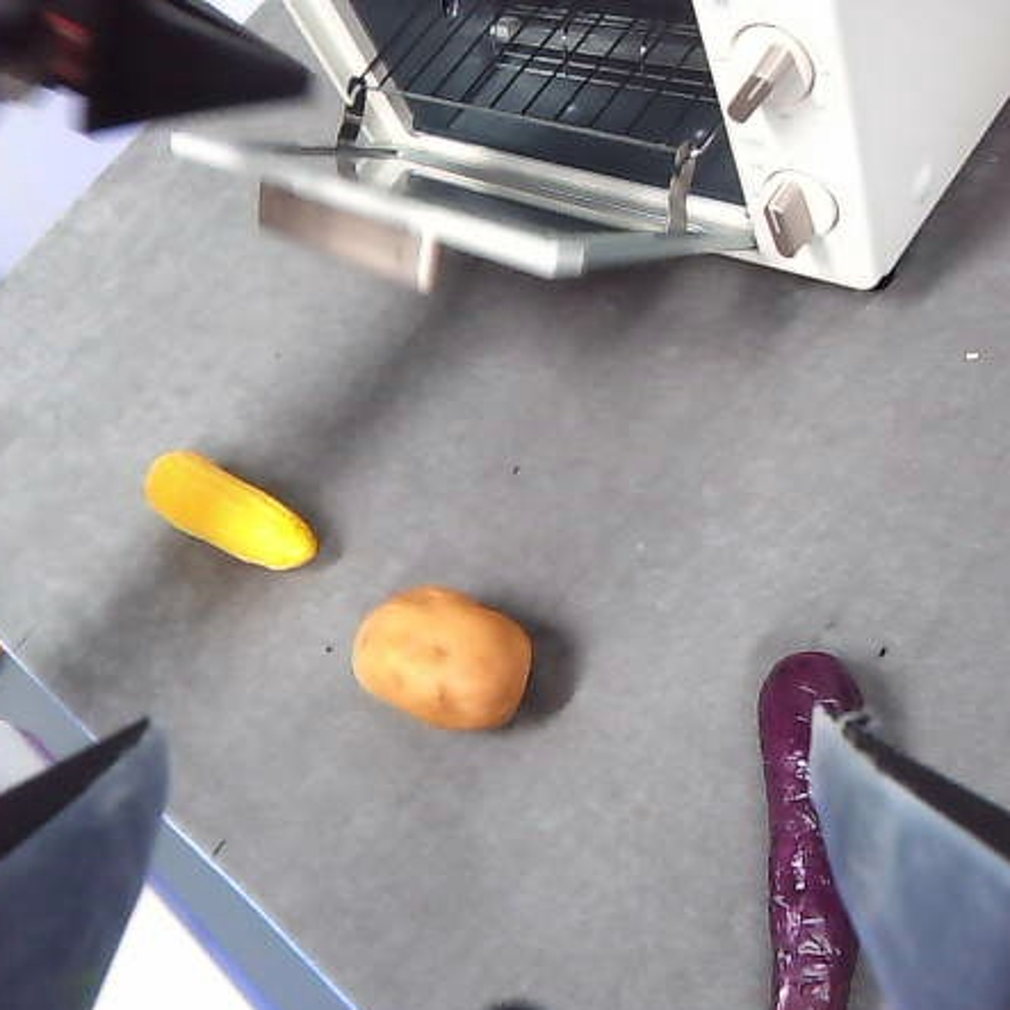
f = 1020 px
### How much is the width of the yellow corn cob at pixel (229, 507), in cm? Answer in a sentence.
The yellow corn cob at pixel (229, 507) is approximately 4.1 cm in width.

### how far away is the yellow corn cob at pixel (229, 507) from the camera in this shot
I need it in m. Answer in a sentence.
The z-distance from the camera to the yellow corn cob at pixel (229, 507) is 0.577 m.

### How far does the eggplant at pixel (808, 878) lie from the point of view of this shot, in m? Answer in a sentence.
The camera sees the eggplant at pixel (808, 878) at a depth of 0.370 m.

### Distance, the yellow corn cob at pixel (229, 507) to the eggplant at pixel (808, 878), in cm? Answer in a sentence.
The vector from the yellow corn cob at pixel (229, 507) to the eggplant at pixel (808, 878) has a length of 36.3 cm.

